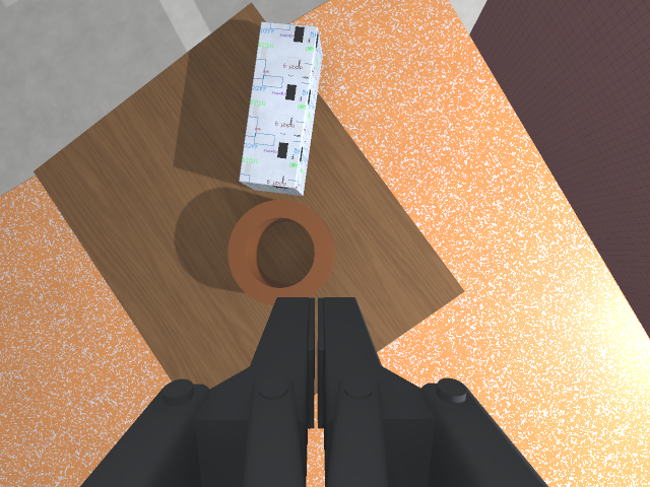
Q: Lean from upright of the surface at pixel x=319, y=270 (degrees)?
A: 90 degrees
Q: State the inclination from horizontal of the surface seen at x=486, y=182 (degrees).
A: 0 degrees
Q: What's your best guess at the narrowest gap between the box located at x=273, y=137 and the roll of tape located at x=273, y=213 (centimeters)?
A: 1.3 centimeters
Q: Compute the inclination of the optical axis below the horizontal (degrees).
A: 85 degrees
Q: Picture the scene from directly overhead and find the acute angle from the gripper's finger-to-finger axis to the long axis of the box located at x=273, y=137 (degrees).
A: 82 degrees
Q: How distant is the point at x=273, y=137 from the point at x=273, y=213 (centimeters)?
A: 8.0 centimeters
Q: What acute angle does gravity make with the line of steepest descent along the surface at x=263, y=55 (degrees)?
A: 90 degrees
